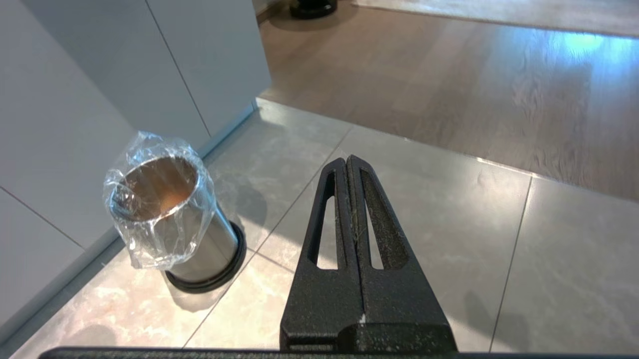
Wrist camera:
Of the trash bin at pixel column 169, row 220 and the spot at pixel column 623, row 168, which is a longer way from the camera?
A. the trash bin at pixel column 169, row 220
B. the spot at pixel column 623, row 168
B. the spot at pixel column 623, row 168
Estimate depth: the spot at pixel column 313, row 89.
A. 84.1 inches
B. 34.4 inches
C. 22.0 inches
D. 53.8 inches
D. 53.8 inches
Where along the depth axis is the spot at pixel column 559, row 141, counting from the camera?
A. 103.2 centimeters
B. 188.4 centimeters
A. 103.2 centimeters
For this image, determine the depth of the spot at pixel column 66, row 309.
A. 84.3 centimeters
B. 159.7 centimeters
A. 84.3 centimeters
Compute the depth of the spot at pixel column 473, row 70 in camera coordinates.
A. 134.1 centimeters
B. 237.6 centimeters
A. 134.1 centimeters
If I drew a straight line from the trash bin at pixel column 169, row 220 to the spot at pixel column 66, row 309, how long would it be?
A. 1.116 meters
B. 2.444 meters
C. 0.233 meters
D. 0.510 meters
D. 0.510 meters
